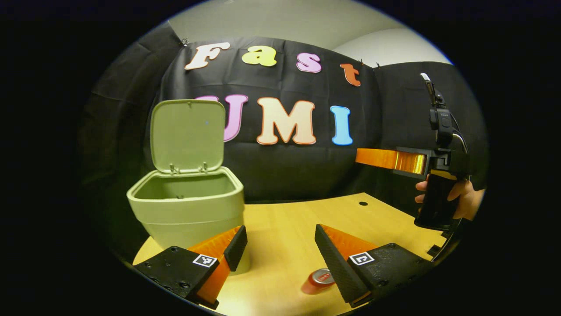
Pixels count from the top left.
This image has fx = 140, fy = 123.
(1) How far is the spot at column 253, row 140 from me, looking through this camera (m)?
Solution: 0.680 meters
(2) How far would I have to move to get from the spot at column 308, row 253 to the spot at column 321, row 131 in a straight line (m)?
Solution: 0.672 meters
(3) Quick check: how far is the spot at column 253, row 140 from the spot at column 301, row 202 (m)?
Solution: 0.419 meters
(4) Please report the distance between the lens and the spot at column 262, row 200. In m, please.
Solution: 0.758 meters
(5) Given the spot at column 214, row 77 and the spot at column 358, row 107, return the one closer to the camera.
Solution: the spot at column 214, row 77
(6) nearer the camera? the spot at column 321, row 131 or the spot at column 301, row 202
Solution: the spot at column 301, row 202
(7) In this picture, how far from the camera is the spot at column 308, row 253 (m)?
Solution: 0.306 meters
